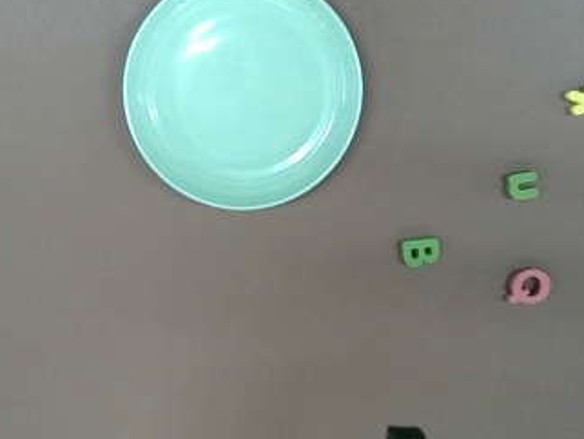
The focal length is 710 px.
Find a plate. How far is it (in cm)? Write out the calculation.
Location: (242, 75)
Edge pixels: (124, 89), (361, 89)
Size in the image = 361 - 124 = 237 px
Physical size ~ 19.8 cm
Depth = focal length * physical size / size in the image = 710 * 19.8 / 237 = 59.3 cm
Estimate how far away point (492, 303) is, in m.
0.636
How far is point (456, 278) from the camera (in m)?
0.633
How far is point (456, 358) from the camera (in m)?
0.649
